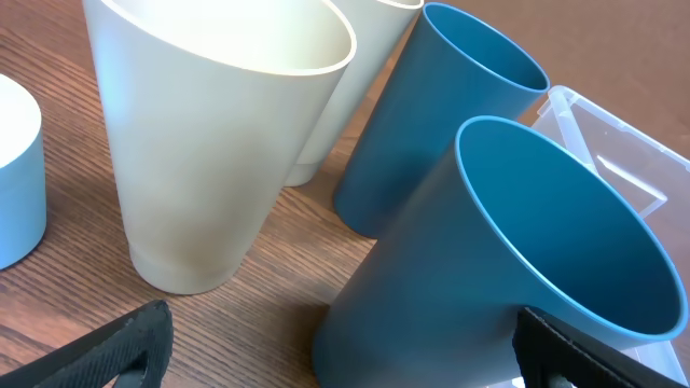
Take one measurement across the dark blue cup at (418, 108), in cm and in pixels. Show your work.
Real size ≈ 15.6 cm
Edge pixels: (341, 179), (500, 34)
Size in the image = sqrt((500 - 341)^2 + (179 - 34)^2) = 215 px
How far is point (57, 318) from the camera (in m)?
0.178
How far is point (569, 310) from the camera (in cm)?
8.7
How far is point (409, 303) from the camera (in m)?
0.126
